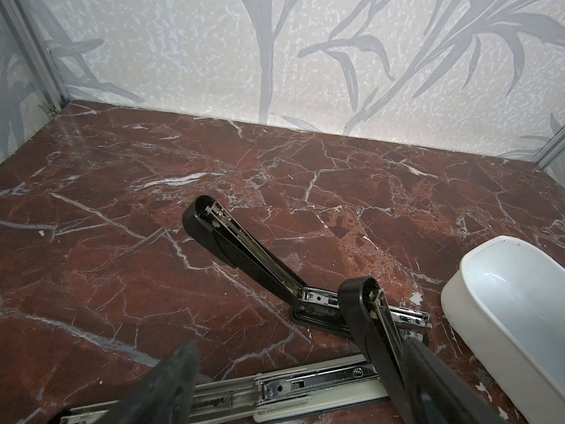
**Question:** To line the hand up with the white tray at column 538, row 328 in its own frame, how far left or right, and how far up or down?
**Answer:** 0.32m right and 0.18m down

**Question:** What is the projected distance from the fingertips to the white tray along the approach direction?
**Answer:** 0.16m

